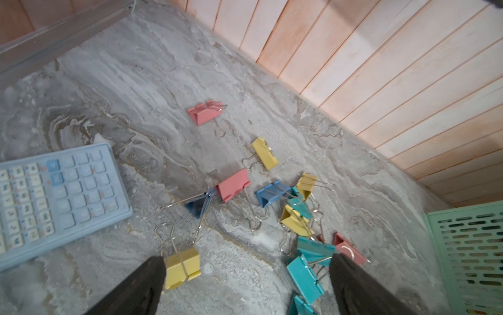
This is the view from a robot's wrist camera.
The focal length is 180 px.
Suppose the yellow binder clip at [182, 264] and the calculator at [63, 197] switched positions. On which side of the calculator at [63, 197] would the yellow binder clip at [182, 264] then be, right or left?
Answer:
left
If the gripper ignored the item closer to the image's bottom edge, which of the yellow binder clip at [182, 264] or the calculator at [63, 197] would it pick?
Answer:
the calculator
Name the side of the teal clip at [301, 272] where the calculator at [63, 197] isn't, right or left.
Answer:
right
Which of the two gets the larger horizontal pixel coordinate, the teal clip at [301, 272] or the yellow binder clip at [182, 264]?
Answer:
the teal clip
